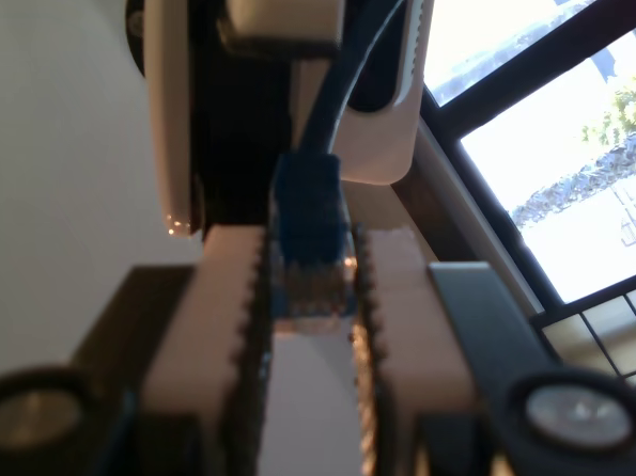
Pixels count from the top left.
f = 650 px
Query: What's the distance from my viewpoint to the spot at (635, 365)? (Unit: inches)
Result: ~90.8 in
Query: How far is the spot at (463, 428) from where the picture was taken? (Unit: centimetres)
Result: ~7.2 cm
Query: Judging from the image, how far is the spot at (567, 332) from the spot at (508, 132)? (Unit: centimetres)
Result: ~76.2 cm
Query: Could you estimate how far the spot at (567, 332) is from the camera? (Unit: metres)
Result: ~2.351 m
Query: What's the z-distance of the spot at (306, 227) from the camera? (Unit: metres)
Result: ~0.126 m
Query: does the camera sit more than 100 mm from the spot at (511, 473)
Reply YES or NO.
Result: NO
